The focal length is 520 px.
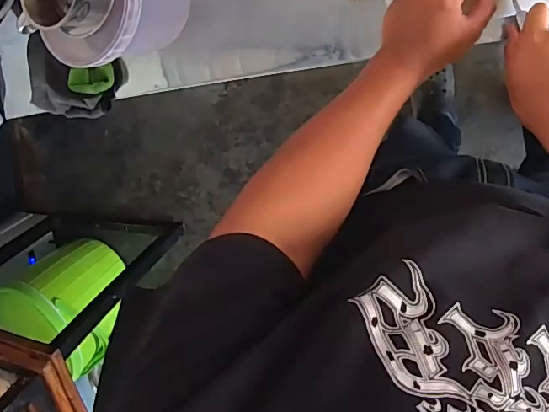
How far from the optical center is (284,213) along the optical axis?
0.392m

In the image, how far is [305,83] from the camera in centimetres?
136.3

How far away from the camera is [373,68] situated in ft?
1.554

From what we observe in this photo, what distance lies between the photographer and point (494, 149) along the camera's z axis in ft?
4.147

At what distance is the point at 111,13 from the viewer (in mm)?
447

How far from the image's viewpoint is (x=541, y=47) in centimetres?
40.4

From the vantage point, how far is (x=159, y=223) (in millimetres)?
1699

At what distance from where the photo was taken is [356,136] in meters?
0.442
